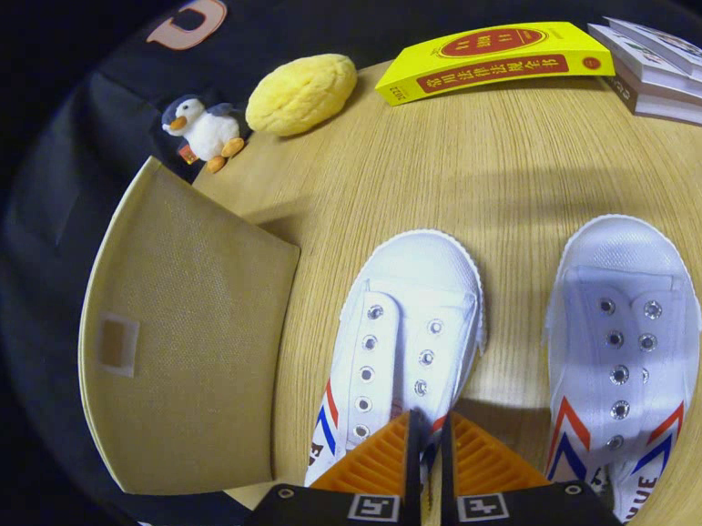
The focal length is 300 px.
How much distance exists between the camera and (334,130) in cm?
36.9

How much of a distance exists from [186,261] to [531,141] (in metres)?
0.282

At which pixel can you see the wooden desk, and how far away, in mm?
(529, 193), 181 mm

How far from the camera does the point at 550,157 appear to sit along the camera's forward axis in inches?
7.26

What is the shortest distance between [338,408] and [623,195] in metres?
0.240

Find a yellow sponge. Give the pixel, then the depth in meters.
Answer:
[302, 93], 0.323 meters

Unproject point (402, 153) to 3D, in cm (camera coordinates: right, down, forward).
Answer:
(4.4, -12.3, 27.1)

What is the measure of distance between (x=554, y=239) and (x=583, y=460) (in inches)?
5.80

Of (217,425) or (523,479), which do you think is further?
(217,425)

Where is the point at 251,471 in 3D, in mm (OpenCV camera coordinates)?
(-101, 190, 183)

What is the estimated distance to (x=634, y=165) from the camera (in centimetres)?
14.1

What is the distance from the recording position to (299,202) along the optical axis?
31.8 centimetres

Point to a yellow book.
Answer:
(496,61)

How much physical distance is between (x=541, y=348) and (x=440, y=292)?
0.225ft

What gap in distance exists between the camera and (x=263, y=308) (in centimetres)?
23.4

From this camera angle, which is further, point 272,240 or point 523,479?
point 272,240

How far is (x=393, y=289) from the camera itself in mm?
153

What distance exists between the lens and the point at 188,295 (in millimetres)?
179

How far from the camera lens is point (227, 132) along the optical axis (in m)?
0.517

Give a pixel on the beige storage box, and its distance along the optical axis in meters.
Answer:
[187,357], 0.172 meters

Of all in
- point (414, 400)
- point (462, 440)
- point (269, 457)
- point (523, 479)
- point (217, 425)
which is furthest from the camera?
point (269, 457)

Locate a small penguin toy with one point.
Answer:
[205,129]
